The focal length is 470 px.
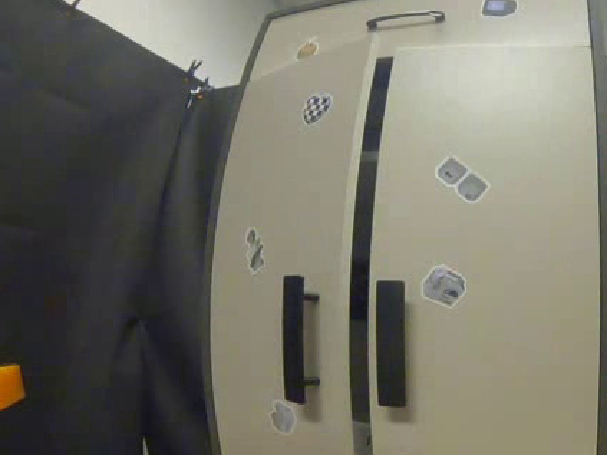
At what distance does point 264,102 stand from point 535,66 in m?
0.362

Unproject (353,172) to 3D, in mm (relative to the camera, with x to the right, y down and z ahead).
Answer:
(51, -64, 482)

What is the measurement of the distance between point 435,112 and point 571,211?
189 millimetres

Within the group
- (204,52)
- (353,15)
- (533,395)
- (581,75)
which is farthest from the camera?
(204,52)

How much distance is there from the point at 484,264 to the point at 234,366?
1.123ft

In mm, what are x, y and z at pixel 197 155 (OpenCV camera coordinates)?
(-352, -247, 1400)

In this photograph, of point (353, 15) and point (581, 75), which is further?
point (353, 15)

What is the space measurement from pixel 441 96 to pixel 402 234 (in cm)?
18.0

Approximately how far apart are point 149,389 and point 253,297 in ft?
2.872

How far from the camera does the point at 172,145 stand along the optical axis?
1.436 m

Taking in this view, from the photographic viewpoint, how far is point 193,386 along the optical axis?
1.218m

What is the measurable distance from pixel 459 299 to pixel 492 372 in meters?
0.086

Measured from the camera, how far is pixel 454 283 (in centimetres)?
40.7

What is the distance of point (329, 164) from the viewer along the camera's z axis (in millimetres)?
504

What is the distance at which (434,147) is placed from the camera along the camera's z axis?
0.450 meters

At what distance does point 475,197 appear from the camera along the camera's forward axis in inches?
16.64

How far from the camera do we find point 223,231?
612 millimetres

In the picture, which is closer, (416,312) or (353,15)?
(416,312)

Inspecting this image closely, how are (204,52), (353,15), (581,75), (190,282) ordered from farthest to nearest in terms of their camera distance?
(204,52) > (190,282) > (353,15) > (581,75)

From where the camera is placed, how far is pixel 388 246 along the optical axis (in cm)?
43.4

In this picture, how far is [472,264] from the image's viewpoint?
40.6cm

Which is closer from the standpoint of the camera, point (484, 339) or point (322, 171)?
point (484, 339)

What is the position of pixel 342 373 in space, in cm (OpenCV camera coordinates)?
(3.1, 16.2, 43.5)
